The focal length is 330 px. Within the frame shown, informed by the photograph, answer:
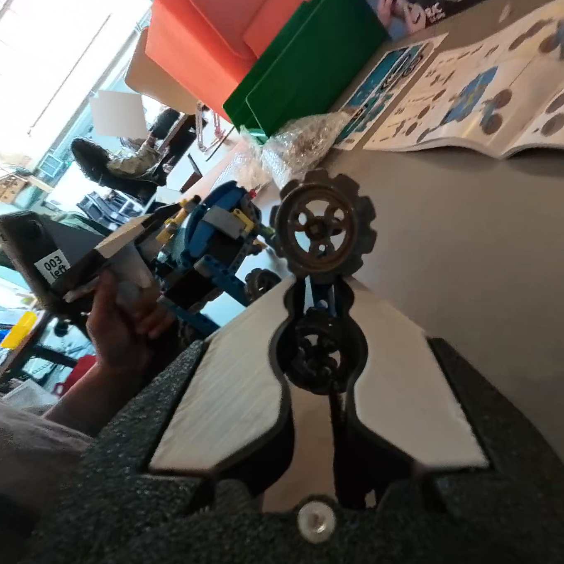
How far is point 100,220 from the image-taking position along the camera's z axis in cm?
439.2

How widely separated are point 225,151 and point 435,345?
1.029m

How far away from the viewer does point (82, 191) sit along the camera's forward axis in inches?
209.85

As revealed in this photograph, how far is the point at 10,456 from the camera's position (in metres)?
0.263

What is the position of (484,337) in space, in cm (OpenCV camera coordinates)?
(10.5, 2.9, 15.9)

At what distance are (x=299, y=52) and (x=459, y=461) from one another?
0.566 meters

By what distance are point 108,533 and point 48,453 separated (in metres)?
0.292

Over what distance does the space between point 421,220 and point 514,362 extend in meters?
0.133

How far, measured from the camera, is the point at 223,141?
1134 mm

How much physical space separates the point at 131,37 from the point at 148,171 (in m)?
3.676

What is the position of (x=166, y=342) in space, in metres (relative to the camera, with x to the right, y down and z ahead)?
(-0.137, 0.076, 0.424)

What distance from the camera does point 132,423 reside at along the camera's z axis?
7.4cm

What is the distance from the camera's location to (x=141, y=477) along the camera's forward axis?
0.205 feet

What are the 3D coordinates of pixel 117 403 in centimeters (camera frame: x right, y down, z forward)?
(-18.1, 13.9, 39.0)

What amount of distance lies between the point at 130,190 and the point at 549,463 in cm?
336.8

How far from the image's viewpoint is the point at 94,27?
17.427 ft

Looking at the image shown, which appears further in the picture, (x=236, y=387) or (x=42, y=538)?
(x=236, y=387)

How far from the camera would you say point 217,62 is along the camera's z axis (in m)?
0.701

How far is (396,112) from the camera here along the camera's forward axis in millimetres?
367
